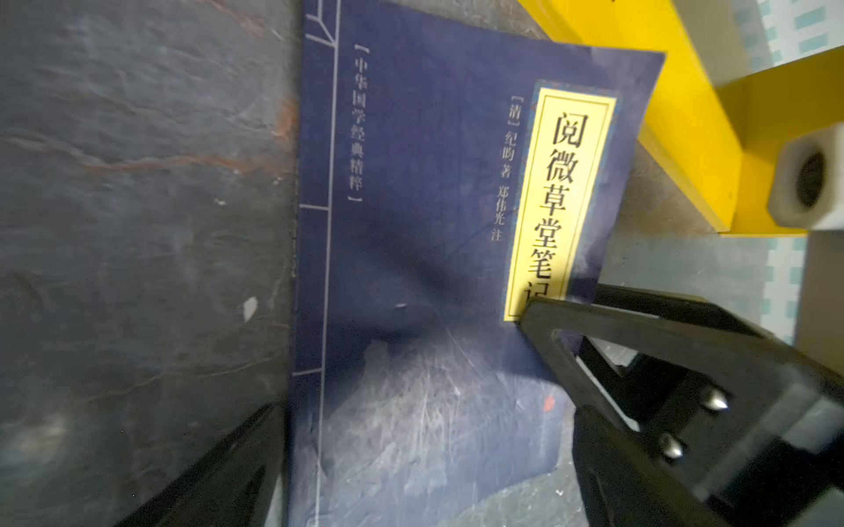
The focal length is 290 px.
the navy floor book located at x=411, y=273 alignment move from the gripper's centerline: 0.5 centimeters left and 3.0 centimeters up
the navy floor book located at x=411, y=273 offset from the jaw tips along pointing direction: 3.8 centimeters
